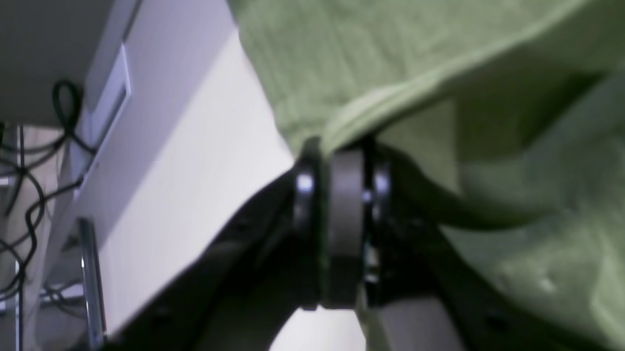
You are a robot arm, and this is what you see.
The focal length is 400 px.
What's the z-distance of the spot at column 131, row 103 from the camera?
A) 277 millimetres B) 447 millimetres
B)
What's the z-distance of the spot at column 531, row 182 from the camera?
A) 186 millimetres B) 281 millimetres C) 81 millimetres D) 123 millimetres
D)
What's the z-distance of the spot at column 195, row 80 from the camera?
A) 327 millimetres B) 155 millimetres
A)
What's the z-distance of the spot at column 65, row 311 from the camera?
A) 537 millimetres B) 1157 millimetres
A)
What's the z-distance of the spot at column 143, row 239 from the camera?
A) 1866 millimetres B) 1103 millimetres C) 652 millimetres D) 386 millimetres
D)
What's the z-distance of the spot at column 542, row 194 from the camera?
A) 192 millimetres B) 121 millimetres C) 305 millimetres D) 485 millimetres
B)
